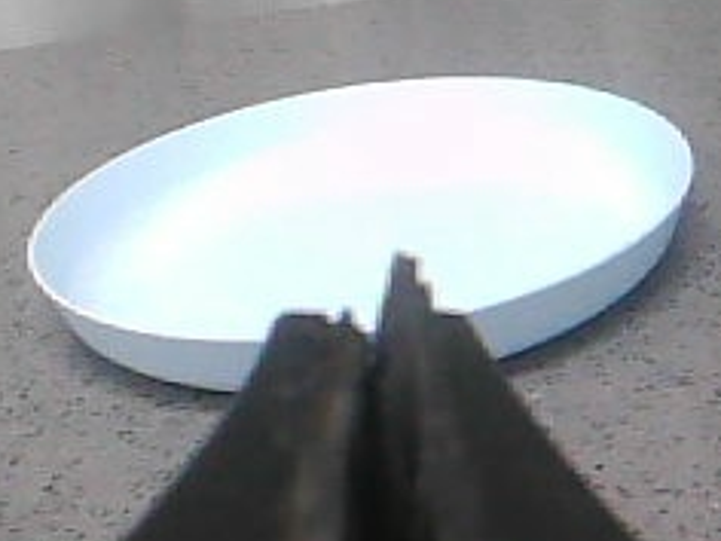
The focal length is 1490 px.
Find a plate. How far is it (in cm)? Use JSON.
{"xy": [536, 194], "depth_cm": 44.9}
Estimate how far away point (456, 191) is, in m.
0.46
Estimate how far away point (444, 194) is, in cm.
45.9
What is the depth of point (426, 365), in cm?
10.7
